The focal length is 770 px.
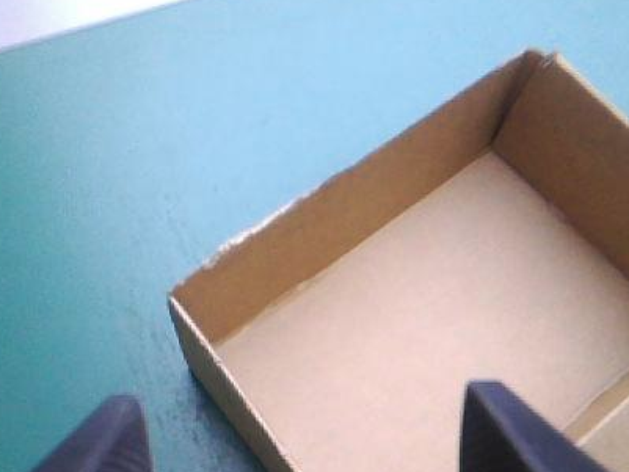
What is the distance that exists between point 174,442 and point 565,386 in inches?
9.92

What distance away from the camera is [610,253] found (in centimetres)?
54.8

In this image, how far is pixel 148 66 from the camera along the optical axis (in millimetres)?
632

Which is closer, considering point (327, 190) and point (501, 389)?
point (501, 389)

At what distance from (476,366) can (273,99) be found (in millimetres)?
263

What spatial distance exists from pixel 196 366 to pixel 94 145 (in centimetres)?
21.9

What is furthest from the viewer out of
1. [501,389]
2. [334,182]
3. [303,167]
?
[303,167]

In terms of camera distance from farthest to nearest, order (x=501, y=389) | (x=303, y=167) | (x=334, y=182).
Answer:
(x=303, y=167) → (x=334, y=182) → (x=501, y=389)

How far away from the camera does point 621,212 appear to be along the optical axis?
0.52 meters

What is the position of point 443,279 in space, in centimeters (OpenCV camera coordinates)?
(8.9, 3.1, 54.0)

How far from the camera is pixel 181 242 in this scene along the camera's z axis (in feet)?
1.81

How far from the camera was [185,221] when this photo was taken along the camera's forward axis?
56.1 cm

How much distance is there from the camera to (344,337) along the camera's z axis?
0.52m

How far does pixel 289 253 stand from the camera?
1.528 feet

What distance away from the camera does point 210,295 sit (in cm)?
43.5

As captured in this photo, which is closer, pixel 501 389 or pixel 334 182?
pixel 501 389

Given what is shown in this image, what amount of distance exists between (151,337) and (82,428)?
1.383 feet

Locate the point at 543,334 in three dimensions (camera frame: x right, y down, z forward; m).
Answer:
(0.153, 0.066, 0.524)

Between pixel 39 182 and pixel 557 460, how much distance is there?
1.762ft

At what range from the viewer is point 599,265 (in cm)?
55.2

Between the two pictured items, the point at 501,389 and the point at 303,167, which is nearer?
the point at 501,389

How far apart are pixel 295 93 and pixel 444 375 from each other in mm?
258

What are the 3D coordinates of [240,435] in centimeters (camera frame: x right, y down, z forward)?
(-4.6, 12.5, 48.6)
